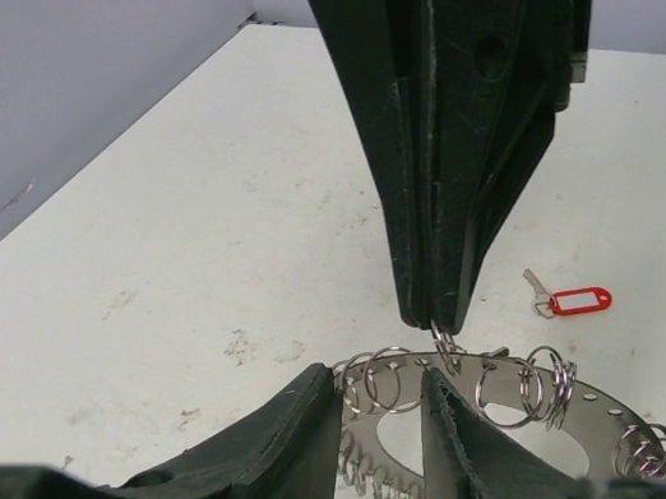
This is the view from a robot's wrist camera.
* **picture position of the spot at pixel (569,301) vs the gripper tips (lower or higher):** higher
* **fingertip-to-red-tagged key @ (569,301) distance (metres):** 0.320
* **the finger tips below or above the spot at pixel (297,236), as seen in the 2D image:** below
